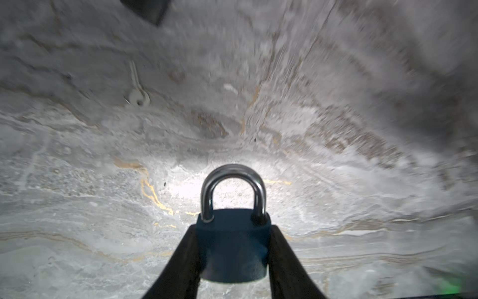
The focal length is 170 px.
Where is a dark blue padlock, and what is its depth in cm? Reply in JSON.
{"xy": [233, 232], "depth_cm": 7.9}
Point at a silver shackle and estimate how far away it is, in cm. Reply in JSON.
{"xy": [231, 170], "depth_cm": 8.5}
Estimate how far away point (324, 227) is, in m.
0.197
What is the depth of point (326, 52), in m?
0.168
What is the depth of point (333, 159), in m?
0.186
